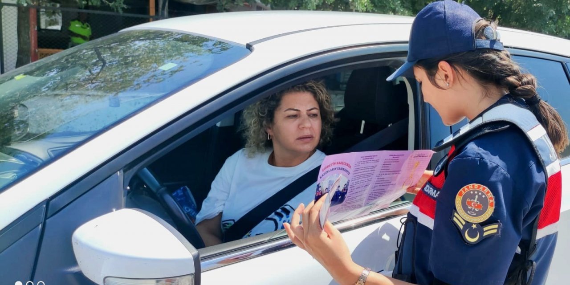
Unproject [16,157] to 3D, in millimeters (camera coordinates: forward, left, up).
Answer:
(1419, 730, -41)

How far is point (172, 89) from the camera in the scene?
1450 millimetres

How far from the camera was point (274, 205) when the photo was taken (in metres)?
2.07

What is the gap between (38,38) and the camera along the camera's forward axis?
8914 millimetres

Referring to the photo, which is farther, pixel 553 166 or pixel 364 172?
pixel 364 172

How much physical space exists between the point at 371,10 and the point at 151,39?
17.0ft

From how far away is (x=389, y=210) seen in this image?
1.78 meters

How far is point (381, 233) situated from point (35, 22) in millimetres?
8281

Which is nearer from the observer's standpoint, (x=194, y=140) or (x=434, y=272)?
(x=434, y=272)

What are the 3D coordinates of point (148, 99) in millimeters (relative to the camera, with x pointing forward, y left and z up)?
(1439, 377, 118)

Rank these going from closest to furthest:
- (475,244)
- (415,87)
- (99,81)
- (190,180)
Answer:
(475,244) → (99,81) → (415,87) → (190,180)

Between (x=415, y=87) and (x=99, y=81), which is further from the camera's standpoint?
(x=415, y=87)

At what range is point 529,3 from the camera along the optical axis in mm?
7340

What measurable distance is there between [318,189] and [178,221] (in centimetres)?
69

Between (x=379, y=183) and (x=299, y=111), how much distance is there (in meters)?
0.81

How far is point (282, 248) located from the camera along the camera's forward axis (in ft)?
4.98

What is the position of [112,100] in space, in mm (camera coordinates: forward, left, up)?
(1550, 512, 125)

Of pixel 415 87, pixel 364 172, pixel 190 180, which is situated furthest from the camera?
pixel 190 180

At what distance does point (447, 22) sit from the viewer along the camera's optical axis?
1.25 meters

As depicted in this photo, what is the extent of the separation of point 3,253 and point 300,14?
4.80 ft

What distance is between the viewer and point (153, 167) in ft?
8.15

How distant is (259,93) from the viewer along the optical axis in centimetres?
151

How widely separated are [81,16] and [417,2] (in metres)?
5.36
